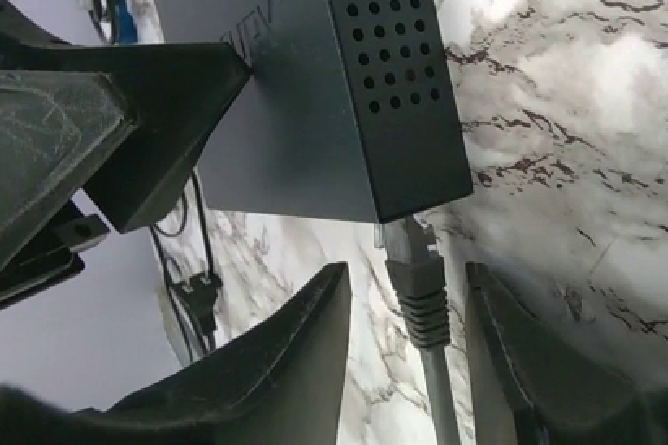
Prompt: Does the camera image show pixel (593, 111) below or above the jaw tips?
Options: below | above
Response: above

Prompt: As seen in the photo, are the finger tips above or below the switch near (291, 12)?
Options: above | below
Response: below

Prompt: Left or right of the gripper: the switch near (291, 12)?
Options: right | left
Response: left

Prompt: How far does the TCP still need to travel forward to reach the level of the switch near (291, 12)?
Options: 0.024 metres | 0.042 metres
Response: 0.042 metres

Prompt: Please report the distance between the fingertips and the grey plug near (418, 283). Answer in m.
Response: 0.006 metres

